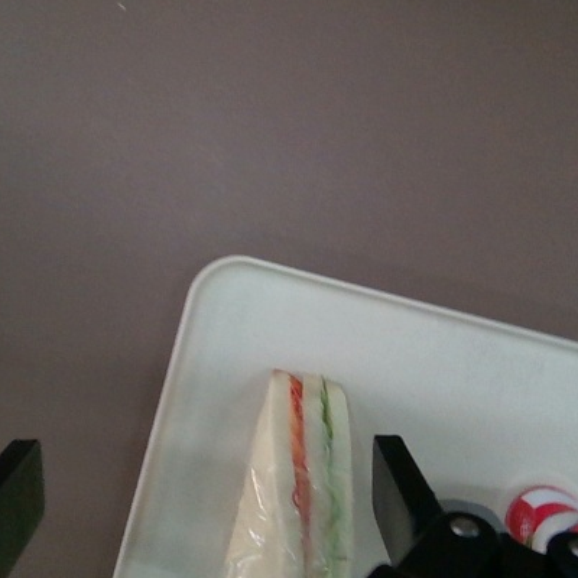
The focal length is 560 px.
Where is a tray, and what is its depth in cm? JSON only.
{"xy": [499, 408], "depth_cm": 35.1}
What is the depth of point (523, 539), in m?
0.32
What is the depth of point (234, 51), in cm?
37.9
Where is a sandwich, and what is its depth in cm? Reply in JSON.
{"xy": [294, 520], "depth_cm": 30.9}
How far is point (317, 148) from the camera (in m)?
0.37
